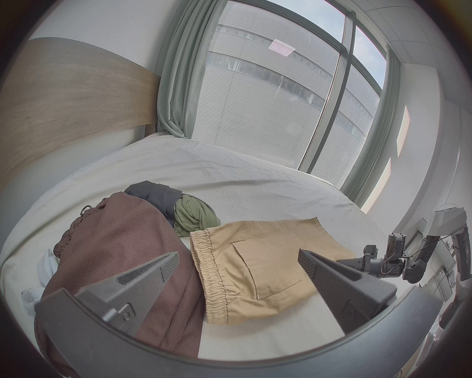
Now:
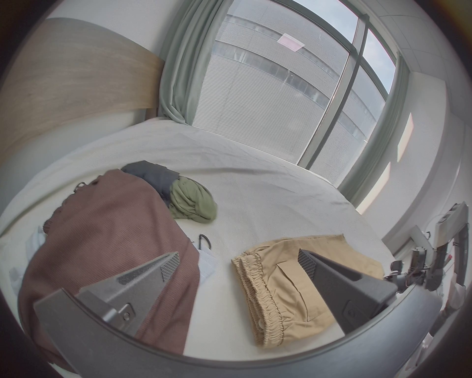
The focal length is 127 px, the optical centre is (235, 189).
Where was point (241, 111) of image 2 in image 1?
[239, 122]
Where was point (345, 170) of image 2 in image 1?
[347, 170]
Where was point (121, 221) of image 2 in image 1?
[129, 244]
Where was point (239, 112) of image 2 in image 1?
[237, 122]
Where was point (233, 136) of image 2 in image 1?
[232, 147]
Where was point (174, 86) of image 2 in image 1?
[171, 101]
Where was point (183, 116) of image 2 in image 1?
[182, 129]
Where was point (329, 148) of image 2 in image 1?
[328, 150]
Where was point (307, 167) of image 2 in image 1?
[309, 170]
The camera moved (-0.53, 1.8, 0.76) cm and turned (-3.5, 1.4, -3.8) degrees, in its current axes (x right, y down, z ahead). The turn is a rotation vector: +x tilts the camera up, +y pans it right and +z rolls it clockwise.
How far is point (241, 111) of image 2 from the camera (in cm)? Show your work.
Match in image 1: (239, 122)
Lens distortion: too large to triangulate
Depth by eye ≈ 108.2 cm
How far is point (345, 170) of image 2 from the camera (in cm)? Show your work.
Match in image 1: (347, 170)
Lens distortion: too large to triangulate
Depth by eye ≈ 141.1 cm
